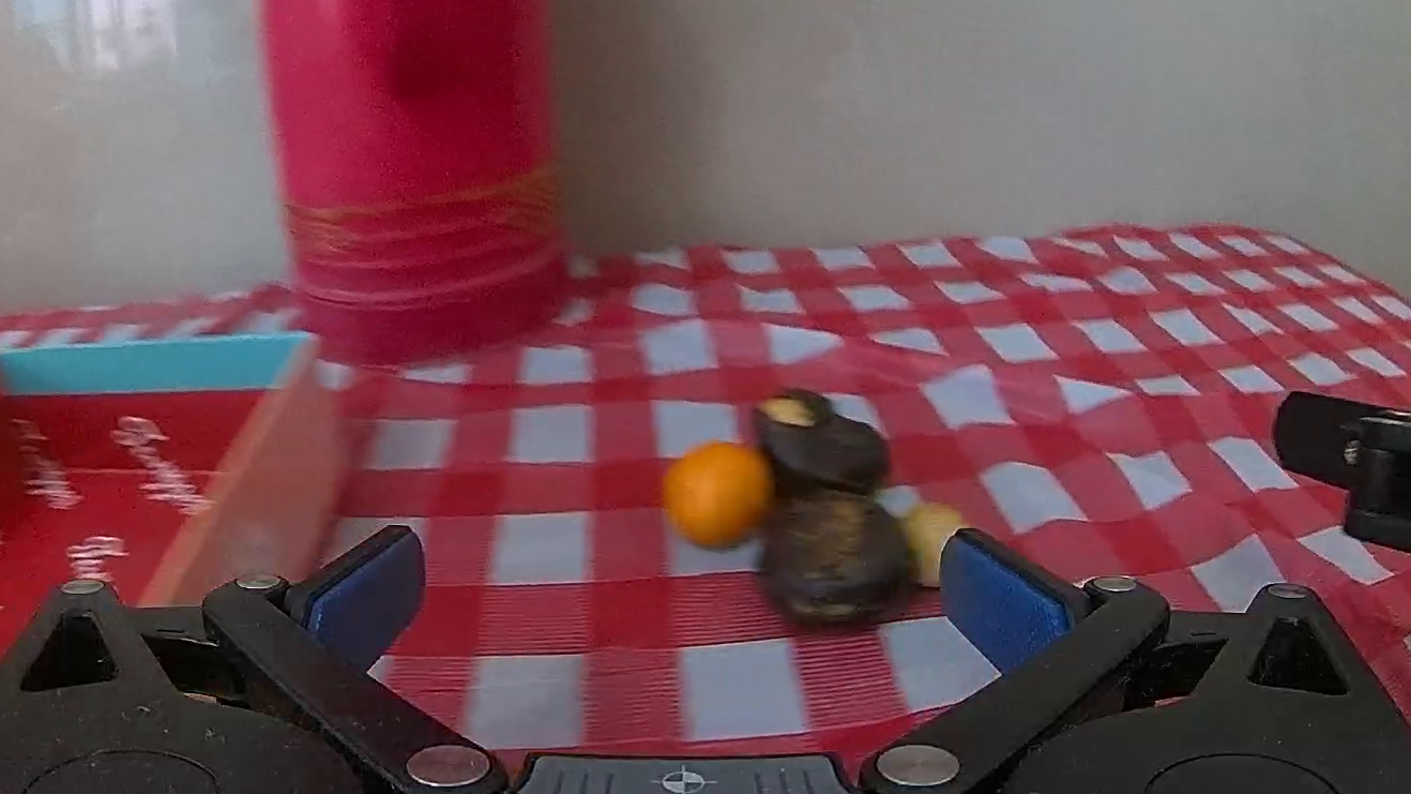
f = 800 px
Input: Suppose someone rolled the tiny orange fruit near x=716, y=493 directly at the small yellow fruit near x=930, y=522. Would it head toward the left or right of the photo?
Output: right
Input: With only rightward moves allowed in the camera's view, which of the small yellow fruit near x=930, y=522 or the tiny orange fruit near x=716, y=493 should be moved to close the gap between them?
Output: the tiny orange fruit
